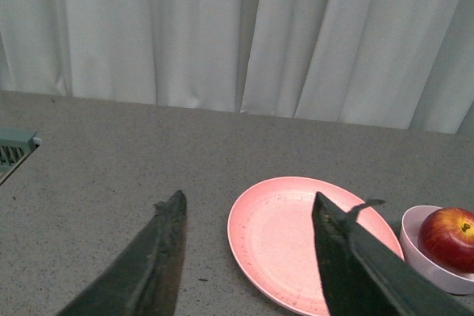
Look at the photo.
State the distance between the gripper fingertips and the plate near (280, 239). (Unit: mm)
about 370 mm
Does aligning the hand with the apple near (451, 239) involve moving right?
yes
Where do I need to move, side to side and up and down, to be pointing at the bowl near (417, 259) (mm)?
245 mm right, 262 mm down
would 90 mm of forward travel leave the gripper short of the apple near (451, 239)
yes
fingertips to the bowl near (417, 259), forward component along the gripper's pointing direction only (mm)?
about 194 mm
